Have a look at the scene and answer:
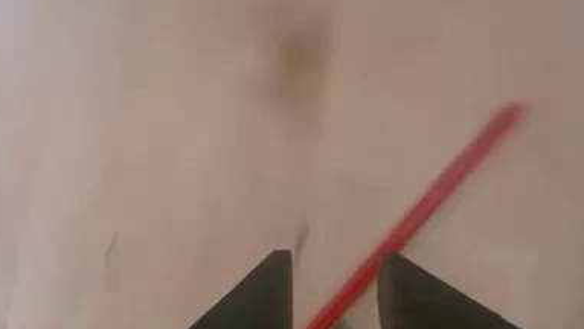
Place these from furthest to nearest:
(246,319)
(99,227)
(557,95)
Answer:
(99,227) → (557,95) → (246,319)

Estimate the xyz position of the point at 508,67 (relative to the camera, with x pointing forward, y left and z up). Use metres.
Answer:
(0.218, -0.094, 0.042)

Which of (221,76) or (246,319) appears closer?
(246,319)

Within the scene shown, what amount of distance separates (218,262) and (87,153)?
3.46 inches

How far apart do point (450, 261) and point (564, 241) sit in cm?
4.6

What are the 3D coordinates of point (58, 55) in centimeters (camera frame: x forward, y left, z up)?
(26.1, 12.1, 5.6)

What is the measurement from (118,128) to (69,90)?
0.118 feet

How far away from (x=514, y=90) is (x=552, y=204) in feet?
0.168

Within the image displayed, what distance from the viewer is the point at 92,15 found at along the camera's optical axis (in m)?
0.262

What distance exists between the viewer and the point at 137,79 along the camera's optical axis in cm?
25.0

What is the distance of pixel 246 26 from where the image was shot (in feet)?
0.802

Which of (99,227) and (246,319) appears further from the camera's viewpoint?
(99,227)

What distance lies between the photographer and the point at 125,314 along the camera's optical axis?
226 mm

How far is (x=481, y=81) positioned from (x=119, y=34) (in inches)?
6.97

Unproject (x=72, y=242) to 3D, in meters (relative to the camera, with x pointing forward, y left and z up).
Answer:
(0.238, 0.107, -0.038)

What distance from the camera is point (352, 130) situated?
225 millimetres

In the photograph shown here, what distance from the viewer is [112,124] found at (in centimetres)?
24.7

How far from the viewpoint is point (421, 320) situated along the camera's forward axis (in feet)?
0.251

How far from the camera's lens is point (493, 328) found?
6.9cm

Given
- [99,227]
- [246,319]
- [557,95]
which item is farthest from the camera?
[99,227]

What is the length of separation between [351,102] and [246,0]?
0.243ft

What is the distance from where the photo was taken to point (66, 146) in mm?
249
